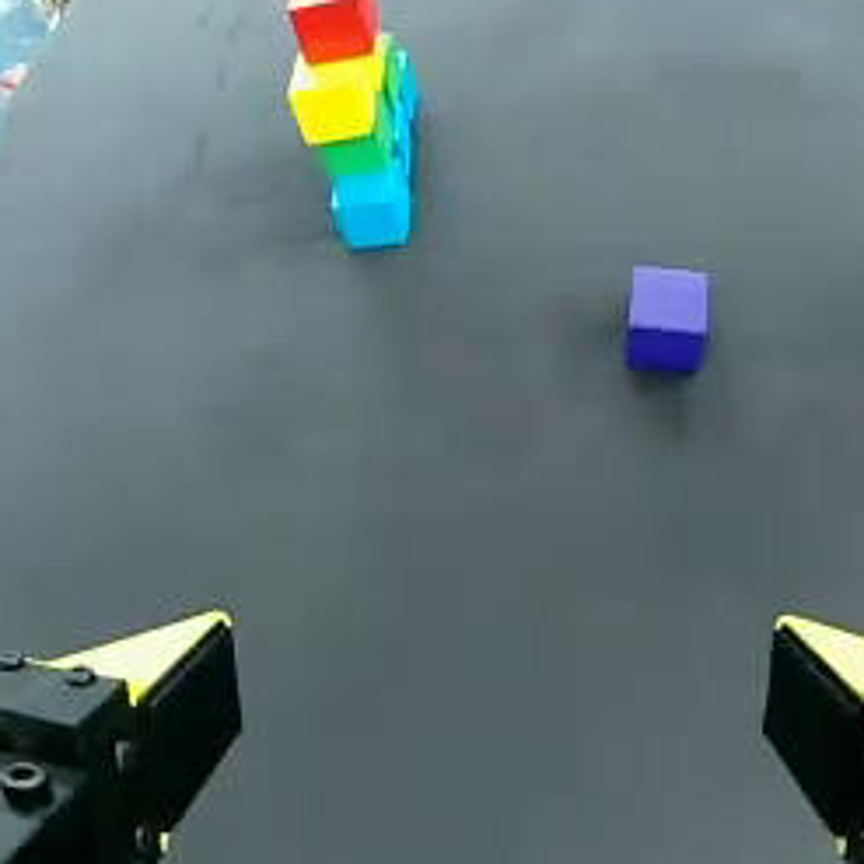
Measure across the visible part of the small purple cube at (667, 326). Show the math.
Actual span ≈ 3.9 cm
Edges: (664, 368), (673, 271)
Span in the image = √((673 - 664)² + (368 - 271)²) = 97 px
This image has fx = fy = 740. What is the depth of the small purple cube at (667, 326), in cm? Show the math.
Depth = focal length × actual span / span in the image = 740 × 3.9 / 97 = 29.8 cm
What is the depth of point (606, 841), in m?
0.21
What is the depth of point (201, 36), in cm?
48.0
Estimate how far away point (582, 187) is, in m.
0.35
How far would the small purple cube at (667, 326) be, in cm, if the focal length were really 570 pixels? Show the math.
Depth = focal length × actual span / span in the image = 570 × 3.9 / 97 = 22.9 cm
